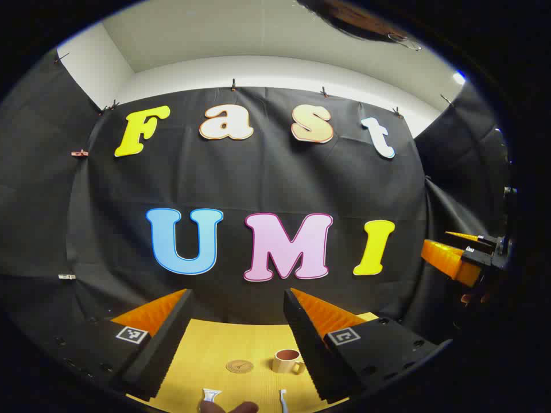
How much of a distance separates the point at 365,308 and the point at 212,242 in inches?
35.55

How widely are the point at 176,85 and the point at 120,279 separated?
119.1 centimetres

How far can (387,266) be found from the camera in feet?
2.53

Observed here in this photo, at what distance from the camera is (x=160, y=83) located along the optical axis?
68.3 cm

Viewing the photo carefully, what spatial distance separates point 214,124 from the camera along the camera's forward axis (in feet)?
2.25

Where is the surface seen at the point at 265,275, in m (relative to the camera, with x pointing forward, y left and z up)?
(0.695, 0.032, -0.314)

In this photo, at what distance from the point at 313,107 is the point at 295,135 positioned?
0.758 feet

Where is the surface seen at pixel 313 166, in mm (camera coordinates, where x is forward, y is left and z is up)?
(754, -166, 193)

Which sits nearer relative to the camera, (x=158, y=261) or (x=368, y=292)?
(x=158, y=261)

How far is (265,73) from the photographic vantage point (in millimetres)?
773

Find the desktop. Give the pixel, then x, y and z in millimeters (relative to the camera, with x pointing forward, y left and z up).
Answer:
(218,349), at (469, 179, -621)

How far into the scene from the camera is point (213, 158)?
0.69m

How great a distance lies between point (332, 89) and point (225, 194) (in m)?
0.91

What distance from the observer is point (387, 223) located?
2.480 feet

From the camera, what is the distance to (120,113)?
23.61 inches

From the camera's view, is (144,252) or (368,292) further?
(368,292)

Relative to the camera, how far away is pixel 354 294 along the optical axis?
75.5cm
